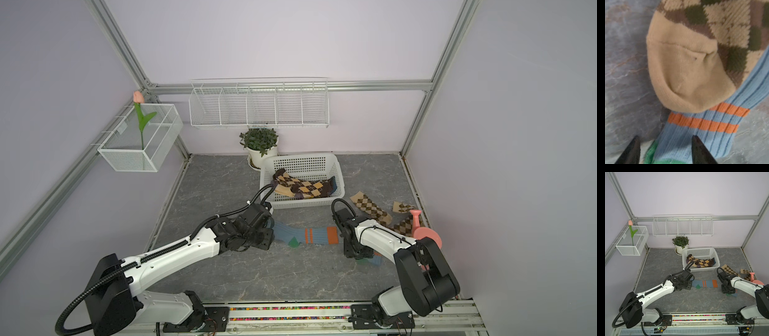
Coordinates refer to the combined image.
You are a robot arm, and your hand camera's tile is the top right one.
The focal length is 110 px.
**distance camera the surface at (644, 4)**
Depth: 6 centimeters.

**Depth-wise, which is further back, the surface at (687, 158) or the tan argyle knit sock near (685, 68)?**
The surface at (687, 158), it's more distant.

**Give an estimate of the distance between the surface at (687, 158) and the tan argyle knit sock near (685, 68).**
8 centimeters

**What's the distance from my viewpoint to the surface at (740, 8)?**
7 centimeters or so.

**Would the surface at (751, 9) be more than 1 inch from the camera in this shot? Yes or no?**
Yes

